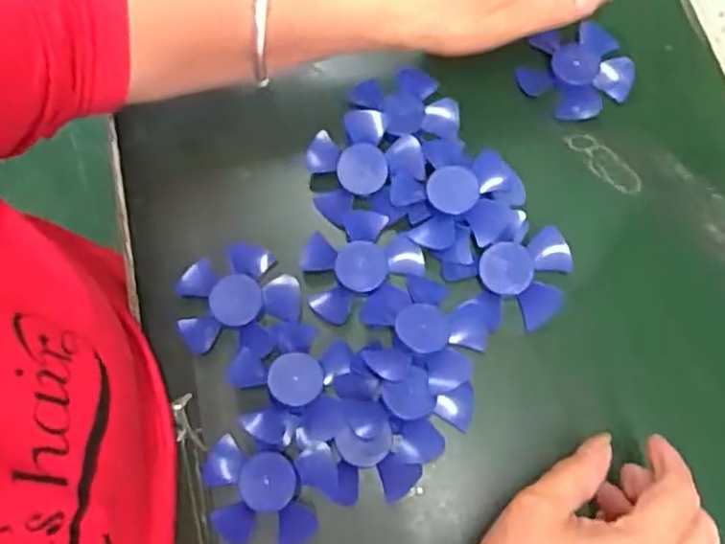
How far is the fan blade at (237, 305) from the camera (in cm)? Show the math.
Endpoints: (177, 326), (298, 282)
Actual size ≈ 7.7 cm
Size in the image = √((298 - 177)² + (326 - 282)²) = 129 px
Focal length ≈ 690 px
Depth = focal length × actual size / size in the image = 690 × 7.7 / 129 = 41.2 cm
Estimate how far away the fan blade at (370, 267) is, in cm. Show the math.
Endpoints: (313, 311), (418, 246)
Actual size ≈ 7.3 cm
Size in the image = √((418 - 313)² + (311 - 246)²) = 123 px
Depth = focal length × actual size / size in the image = 690 × 7.3 / 123 = 41.0 cm
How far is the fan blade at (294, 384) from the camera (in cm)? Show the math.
Endpoints: (277, 325), (325, 441)
Actual size ≈ 7.1 cm
Size in the image = √((325 - 277)² + (441 - 325)²) = 126 px
Depth = focal length × actual size / size in the image = 690 × 7.1 / 126 = 38.9 cm
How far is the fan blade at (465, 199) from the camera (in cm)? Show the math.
Endpoints: (396, 173), (508, 230)
Actual size ≈ 7.7 cm
Size in the image = √((508 - 396)² + (230 - 173)²) = 126 px
Depth = focal length × actual size / size in the image = 690 × 7.7 / 126 = 42.2 cm
